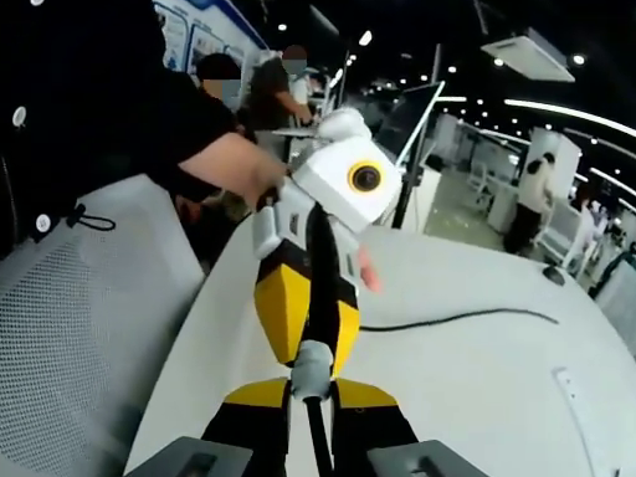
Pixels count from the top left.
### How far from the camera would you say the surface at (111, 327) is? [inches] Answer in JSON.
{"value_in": 7.6}

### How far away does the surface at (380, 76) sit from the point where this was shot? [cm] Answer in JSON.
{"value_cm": 408.5}

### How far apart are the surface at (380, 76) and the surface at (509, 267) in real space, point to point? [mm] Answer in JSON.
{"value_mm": 4670}

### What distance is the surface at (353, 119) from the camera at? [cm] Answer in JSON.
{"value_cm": 17.7}

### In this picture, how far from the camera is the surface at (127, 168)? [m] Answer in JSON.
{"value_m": 0.241}

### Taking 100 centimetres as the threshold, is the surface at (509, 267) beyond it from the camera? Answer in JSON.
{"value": false}

